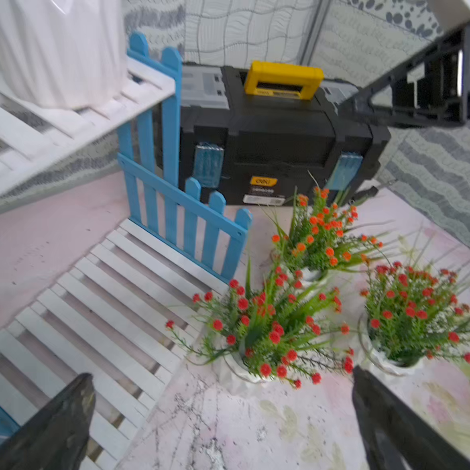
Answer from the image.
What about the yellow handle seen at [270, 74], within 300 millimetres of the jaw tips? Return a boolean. false
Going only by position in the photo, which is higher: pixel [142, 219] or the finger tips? pixel [142, 219]
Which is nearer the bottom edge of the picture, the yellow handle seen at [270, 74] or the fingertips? the fingertips
